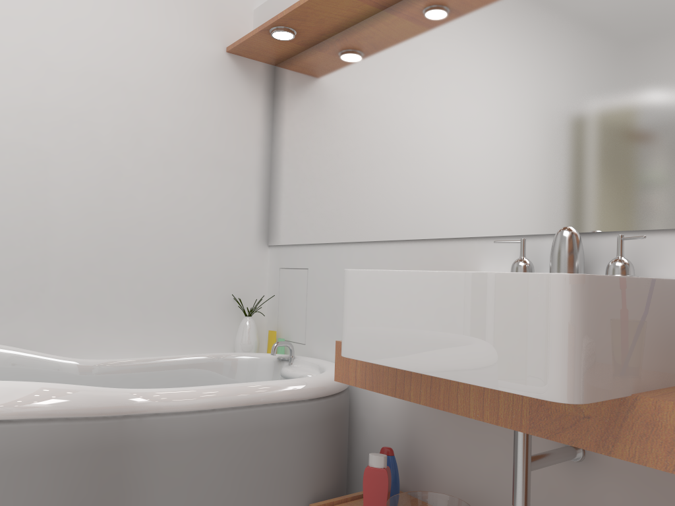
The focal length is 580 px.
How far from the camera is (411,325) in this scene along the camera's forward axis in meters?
1.26

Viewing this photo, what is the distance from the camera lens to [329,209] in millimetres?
2442

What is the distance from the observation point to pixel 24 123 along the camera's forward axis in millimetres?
2203

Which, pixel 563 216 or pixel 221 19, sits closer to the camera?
pixel 563 216

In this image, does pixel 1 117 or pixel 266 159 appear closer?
pixel 1 117

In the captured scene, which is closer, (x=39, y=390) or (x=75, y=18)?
(x=39, y=390)

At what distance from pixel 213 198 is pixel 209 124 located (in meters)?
0.34

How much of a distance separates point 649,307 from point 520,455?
1.57 ft

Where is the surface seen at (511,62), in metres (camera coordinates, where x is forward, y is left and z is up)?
(1.75, -0.52, 0.57)

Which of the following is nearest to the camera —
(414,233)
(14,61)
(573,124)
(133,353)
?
(573,124)

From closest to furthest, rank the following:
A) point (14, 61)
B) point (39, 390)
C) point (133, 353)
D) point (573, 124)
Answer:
point (39, 390) → point (573, 124) → point (14, 61) → point (133, 353)

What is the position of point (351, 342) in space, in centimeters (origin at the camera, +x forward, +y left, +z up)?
(142, -3, -22)

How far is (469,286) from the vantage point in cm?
114

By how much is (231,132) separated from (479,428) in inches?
67.7

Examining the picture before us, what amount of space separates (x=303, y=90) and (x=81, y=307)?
1.33 m

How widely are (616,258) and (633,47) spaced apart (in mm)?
534

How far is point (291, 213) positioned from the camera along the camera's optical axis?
2681mm

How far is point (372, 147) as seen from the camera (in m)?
2.24

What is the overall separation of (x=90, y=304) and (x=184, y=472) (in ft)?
3.24

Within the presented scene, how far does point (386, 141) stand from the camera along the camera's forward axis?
2.18m

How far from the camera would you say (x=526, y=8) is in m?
1.71

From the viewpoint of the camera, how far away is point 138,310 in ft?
8.06

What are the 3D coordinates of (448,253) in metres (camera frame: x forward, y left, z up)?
(1.91, -0.36, 0.00)
